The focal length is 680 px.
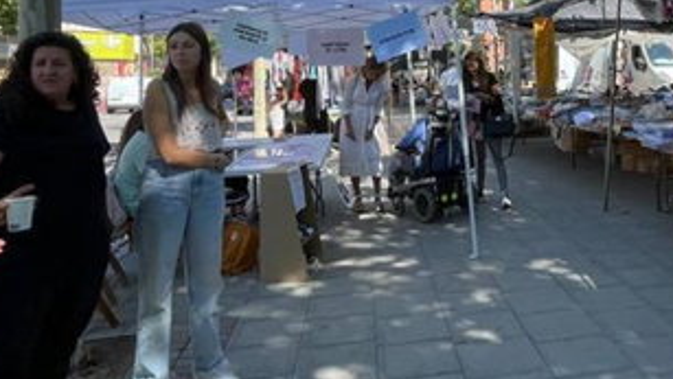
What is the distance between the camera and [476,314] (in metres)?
4.43

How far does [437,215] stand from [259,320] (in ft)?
10.3

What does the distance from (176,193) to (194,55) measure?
0.66m

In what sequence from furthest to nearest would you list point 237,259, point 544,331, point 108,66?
point 108,66
point 237,259
point 544,331

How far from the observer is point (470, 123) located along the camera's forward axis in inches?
295

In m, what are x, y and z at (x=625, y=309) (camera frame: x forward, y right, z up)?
(4.25, 1.91, -0.79)

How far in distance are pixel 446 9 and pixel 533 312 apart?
140 inches

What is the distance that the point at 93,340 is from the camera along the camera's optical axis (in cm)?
459

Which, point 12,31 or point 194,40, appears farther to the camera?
point 12,31

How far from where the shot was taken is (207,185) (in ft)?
11.3

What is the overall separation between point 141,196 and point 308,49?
246 inches

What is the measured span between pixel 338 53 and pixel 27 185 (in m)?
6.60

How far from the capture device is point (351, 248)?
21.0 ft

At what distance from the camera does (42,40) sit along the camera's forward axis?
273 centimetres

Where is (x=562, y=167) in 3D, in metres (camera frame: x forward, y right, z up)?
(11.03, 3.86, 0.38)

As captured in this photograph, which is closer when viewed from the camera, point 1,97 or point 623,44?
point 1,97

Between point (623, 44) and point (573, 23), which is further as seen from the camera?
point (623, 44)

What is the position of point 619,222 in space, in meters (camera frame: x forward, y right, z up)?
(6.76, 2.98, -0.35)

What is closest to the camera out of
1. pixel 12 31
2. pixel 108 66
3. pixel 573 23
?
pixel 573 23

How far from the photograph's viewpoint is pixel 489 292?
15.9 feet

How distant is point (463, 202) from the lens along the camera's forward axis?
7417 mm

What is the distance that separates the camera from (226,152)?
3.57 metres

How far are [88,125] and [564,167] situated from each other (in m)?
9.47
